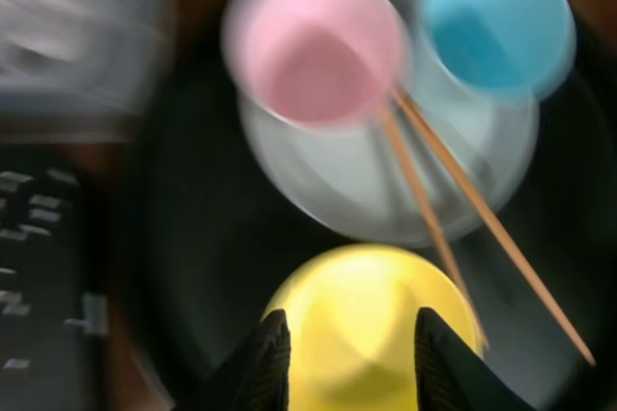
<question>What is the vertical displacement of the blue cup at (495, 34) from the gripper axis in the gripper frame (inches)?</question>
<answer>2.0 up</answer>
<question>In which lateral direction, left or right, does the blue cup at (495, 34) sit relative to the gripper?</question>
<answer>right</answer>
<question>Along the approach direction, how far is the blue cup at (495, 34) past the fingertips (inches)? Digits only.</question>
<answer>6.4</answer>
